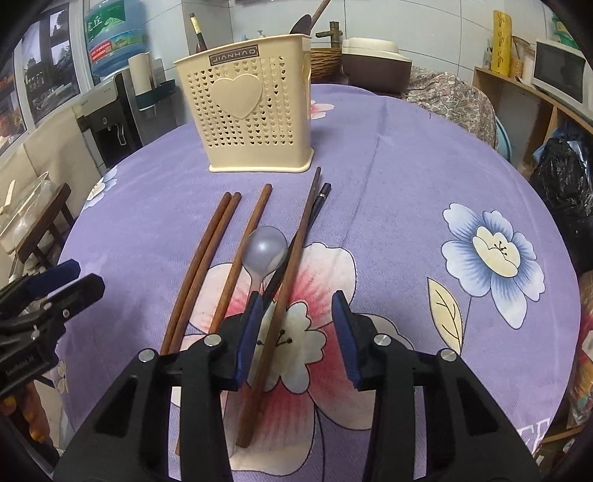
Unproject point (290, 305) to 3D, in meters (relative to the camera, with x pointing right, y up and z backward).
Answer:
(-0.005, -0.044, -0.149)

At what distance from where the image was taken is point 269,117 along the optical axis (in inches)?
8.29

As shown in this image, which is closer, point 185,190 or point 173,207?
point 173,207

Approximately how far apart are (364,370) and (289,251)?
11.8cm

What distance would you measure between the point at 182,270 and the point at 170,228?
62 millimetres

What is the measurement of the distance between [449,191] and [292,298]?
0.216 metres

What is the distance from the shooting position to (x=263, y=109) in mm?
204

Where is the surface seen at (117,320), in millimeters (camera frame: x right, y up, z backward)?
(-154, -69, -140)

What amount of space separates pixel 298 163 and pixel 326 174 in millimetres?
35

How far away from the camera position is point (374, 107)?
0.410m

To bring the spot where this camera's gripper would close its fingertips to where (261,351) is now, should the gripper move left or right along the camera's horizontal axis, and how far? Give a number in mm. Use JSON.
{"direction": "left", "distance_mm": 24}

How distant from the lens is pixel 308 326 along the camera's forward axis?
0.452 feet

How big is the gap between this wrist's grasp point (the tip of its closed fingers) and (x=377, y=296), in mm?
57

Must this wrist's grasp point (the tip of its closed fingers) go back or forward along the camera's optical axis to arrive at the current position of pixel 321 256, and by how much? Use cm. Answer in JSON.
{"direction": "forward", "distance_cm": 4.5}

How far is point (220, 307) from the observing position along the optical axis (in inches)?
5.75

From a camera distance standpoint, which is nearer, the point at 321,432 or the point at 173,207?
the point at 321,432

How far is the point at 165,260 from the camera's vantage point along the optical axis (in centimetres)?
18.1

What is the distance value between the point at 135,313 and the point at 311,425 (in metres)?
0.155

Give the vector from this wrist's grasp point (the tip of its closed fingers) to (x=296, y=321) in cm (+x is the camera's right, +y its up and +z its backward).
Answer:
(-0.2, -1.6, -1.2)

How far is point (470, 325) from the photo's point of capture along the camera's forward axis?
0.120 meters

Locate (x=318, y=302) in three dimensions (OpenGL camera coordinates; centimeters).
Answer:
(1.4, -4.2, -14.9)

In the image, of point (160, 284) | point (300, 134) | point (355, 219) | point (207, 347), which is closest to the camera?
point (207, 347)

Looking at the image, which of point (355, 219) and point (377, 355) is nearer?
point (377, 355)

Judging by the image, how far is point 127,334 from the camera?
0.435ft

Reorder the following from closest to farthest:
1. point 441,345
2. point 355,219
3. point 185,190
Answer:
point 441,345 < point 355,219 < point 185,190

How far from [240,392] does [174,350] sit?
0.182ft

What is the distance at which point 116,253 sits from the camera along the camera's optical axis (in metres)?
0.191
